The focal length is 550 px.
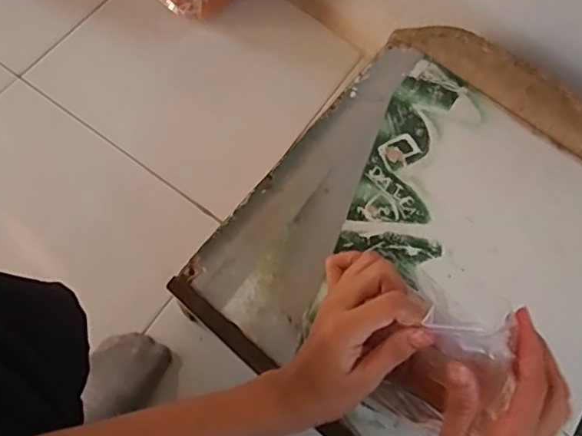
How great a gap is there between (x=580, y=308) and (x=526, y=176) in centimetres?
14.2

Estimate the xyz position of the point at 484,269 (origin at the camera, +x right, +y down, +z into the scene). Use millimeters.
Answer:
(196, 48, 582)

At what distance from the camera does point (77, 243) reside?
864 mm

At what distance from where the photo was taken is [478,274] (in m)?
0.581

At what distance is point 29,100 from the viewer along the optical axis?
0.793m

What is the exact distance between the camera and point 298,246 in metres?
0.581

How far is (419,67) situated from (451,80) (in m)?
0.040

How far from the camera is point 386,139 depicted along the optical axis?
0.615 metres

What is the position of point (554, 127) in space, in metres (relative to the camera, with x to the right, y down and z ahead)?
(0.289, -0.103, 0.604)

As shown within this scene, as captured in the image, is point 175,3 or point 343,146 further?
point 175,3

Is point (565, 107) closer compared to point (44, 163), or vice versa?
point (565, 107)

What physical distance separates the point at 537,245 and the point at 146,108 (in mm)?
599

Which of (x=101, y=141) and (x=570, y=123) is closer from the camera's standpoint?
(x=570, y=123)

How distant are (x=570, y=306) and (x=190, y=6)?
0.655m

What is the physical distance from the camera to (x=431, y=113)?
0.624 metres

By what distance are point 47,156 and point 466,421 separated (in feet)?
2.310

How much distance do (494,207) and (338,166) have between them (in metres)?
0.171

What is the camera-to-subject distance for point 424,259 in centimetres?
58.1

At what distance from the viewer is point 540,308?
0.572 metres

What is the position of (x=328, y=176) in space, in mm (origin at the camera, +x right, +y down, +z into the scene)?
(40, -49, 600)

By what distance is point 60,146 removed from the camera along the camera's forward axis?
819 mm
